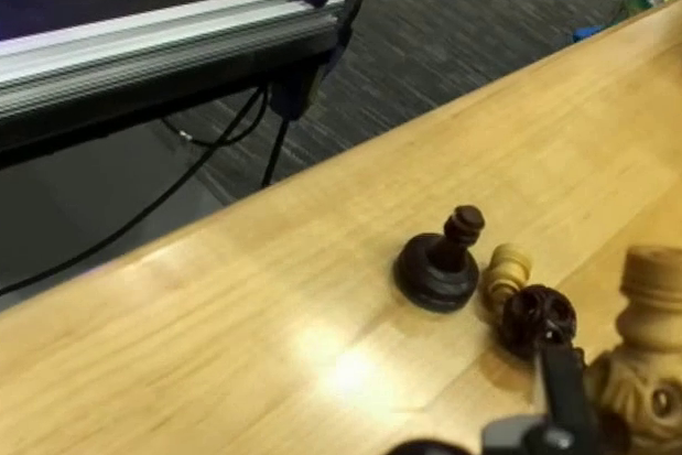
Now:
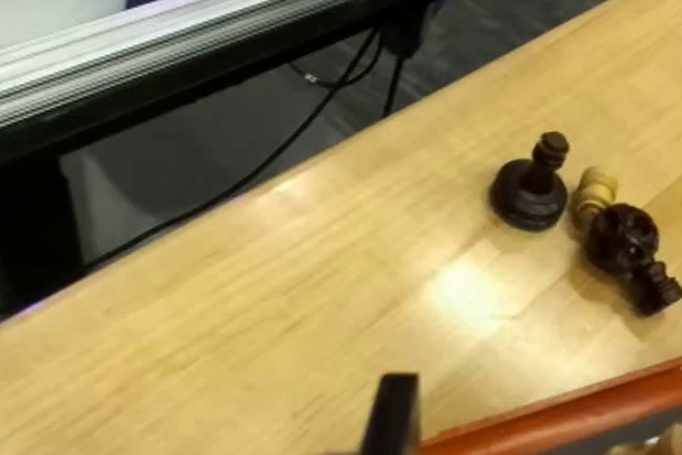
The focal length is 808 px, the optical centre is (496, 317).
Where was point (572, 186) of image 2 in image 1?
[483, 264]
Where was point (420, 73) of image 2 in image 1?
[301, 137]
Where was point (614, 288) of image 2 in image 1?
[528, 376]
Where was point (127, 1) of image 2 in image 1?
out of view
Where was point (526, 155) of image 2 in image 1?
[434, 230]
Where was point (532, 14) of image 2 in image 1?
[415, 85]
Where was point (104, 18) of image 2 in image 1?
out of view
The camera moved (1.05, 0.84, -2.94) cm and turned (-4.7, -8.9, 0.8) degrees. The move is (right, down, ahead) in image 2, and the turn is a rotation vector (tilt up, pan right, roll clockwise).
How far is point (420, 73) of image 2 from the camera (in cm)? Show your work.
Match in image 1: (301, 137)
Lens distortion: small
Corrected for the turn = (301, 137) rotated by (4.7, 8.9, -0.8) degrees = (424, 73)
Shift in x = 424 - 420 = 4 px, too small to triangulate
Depth ≈ 177.9 cm
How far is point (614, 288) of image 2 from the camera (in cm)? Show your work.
Match in image 1: (528, 376)
Lens distortion: small
Corrected for the turn = (528, 376) rotated by (4.7, 8.9, -0.8) degrees = (656, 309)
Shift in x = 656 - 614 = 42 px
Pixels from centre = 656 - 496 = 160 px
Depth = (focal length × move right - pixels from centre × move ahead) / shift = (808 × 1.05 - 160 × (-2.94)) / 42 = (848.4 - (-470.4)) / 42 = 1318.8 / 42 = 31.4 cm
